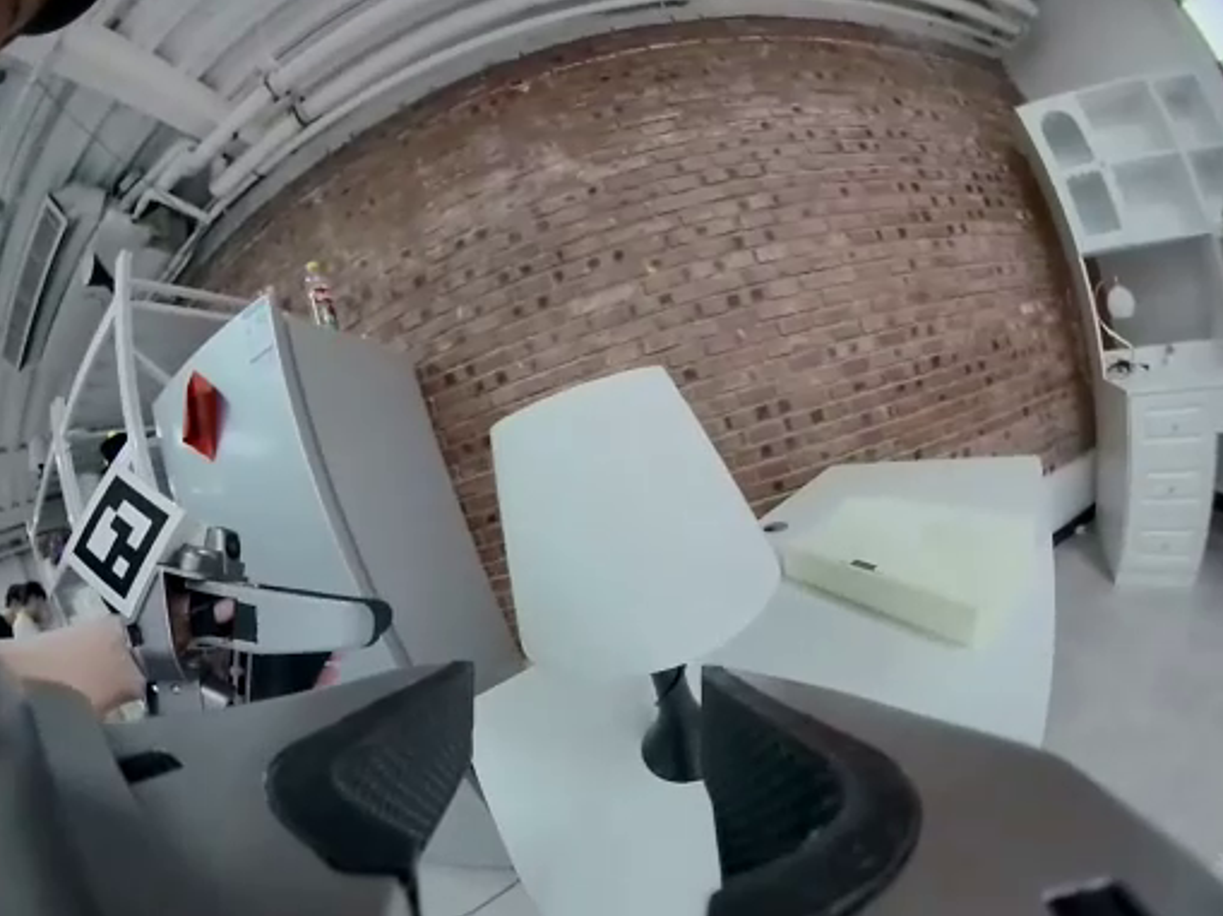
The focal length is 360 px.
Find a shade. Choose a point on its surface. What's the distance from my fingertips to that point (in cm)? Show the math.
Where the fingertips would meet: pixel (554, 660), depth ≈ 10.7 cm
Shade: pixel (637, 551), depth ≈ 20.9 cm
Forward = object depth - fingertip depth = 20.9 - 10.7 = 10.2 cm
Right of the fingertips ≈ 4.2 cm
Down from the fingertips ≈ -1.7 cm
Straight-line distance = sqrt(forward^2 + right^2 + down^2) = sqrt(10.2^2 + 4.2^2 + (-1.7)^2) = 11.2 cm
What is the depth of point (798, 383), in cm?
100.5
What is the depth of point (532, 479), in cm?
23.2
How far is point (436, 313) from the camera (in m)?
1.089
